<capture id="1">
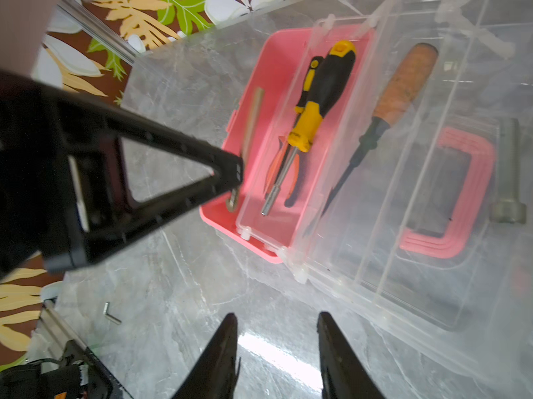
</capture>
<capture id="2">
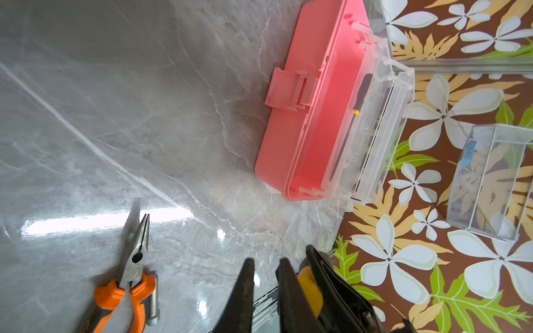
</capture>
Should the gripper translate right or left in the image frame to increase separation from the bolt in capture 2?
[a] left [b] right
[b] right
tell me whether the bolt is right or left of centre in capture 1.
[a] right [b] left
[a] right
